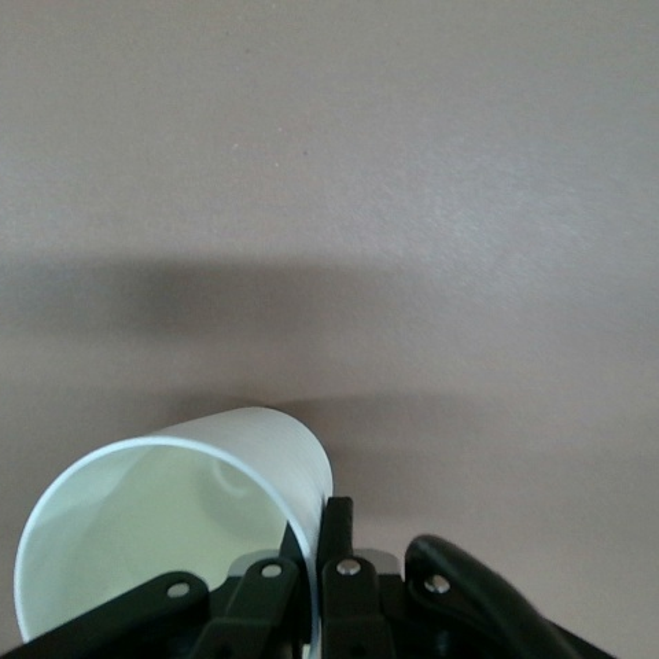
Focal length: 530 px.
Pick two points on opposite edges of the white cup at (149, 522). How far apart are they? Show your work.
Physical size ≈ 7.7 cm
Opposite edges: (22, 535), (322, 505)
Size in pixels = √((322 − 22)² + (535 − 505)²) = 301 px
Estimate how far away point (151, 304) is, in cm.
20.6
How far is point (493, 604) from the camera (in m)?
0.102
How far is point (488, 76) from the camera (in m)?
0.197
